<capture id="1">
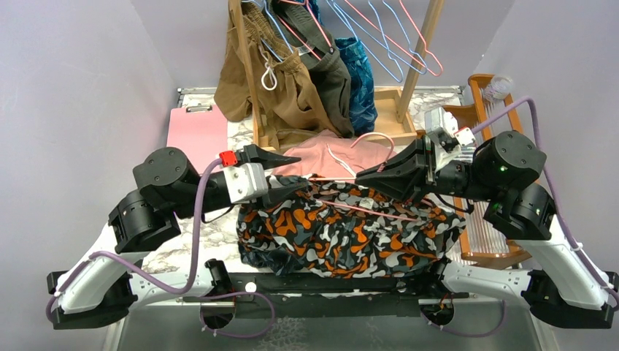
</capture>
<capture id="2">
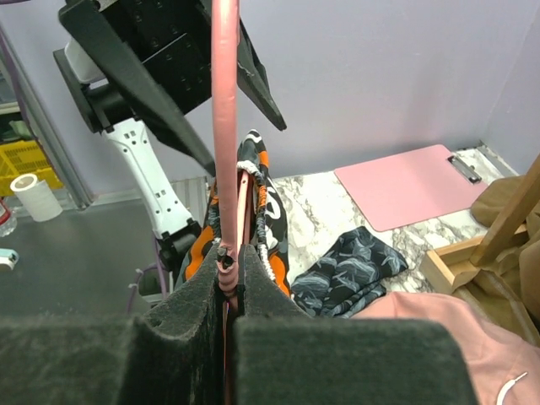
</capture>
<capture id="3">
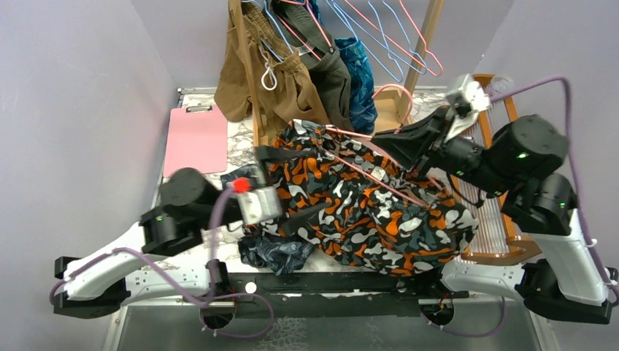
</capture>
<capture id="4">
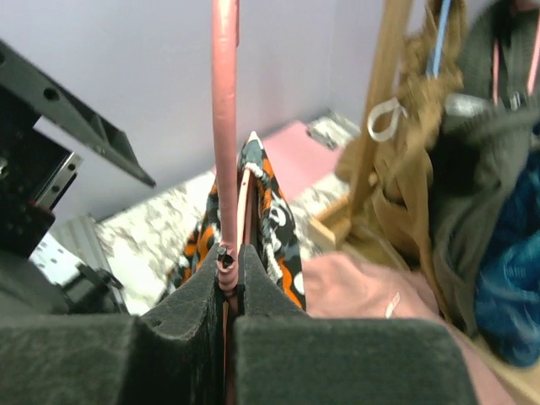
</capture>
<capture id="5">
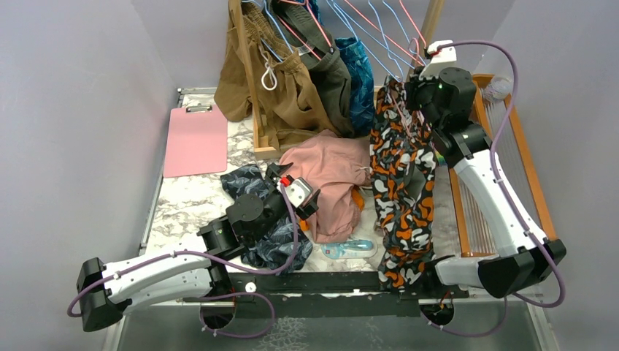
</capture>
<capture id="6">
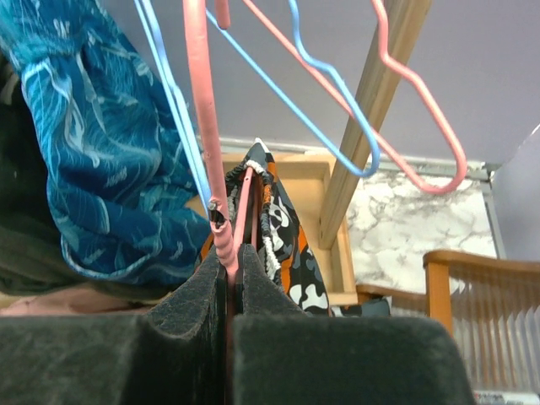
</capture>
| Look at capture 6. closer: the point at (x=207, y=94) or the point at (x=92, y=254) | point at (x=207, y=94) |
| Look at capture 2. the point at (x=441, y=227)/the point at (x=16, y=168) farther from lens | point at (x=16, y=168) |
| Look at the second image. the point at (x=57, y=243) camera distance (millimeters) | 776 |
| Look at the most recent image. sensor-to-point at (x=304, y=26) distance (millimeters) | 454 |
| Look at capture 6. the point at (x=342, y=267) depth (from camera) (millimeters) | 486 |
